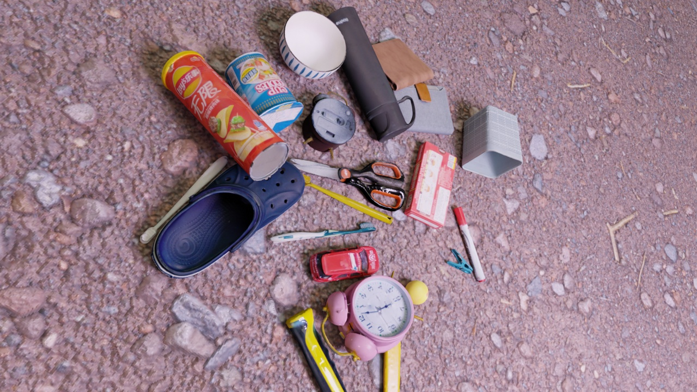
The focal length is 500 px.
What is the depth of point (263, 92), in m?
0.74
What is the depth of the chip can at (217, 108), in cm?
71.9
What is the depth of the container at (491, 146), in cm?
99.7
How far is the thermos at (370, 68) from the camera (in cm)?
91.1
